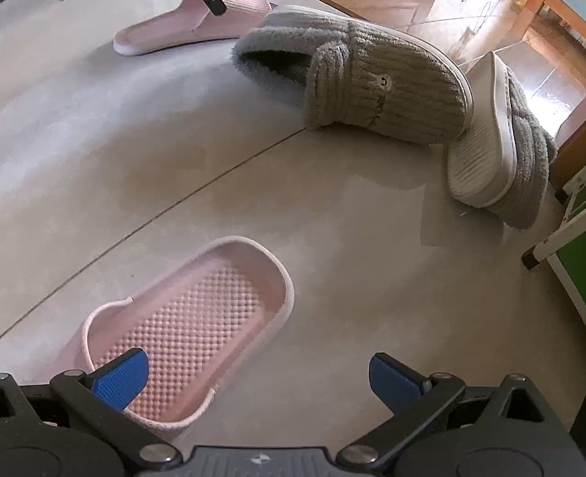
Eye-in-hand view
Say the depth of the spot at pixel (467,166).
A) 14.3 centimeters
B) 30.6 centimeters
B) 30.6 centimeters
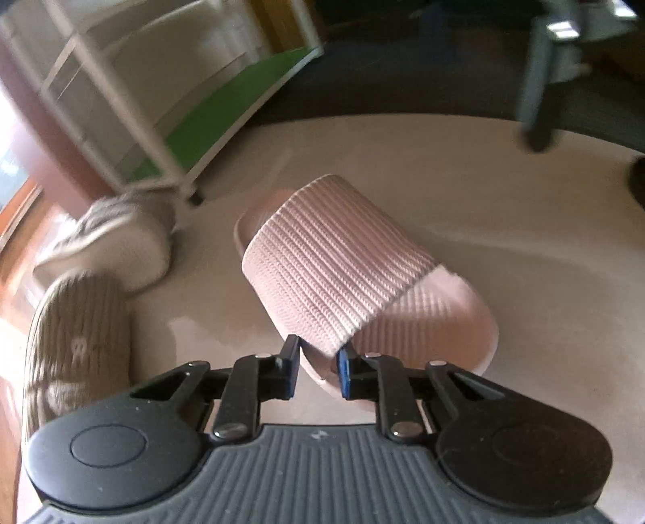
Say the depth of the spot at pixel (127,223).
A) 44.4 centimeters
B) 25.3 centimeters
B) 25.3 centimeters
